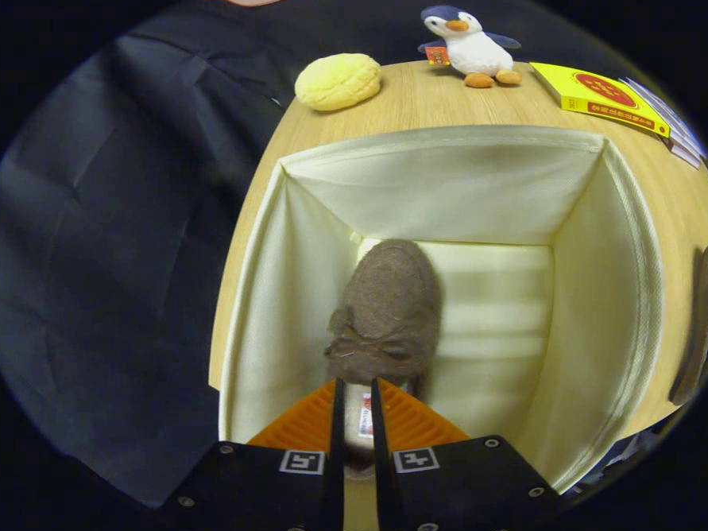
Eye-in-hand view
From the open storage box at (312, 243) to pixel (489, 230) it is 14.7 centimetres.
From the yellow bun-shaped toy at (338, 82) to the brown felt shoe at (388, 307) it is 41.6 centimetres.
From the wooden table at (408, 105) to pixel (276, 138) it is 29.1 centimetres.
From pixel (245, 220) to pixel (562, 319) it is 49.7 centimetres.
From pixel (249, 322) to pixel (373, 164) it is 12.7 centimetres.
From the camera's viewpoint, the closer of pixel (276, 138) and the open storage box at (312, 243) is the open storage box at (312, 243).
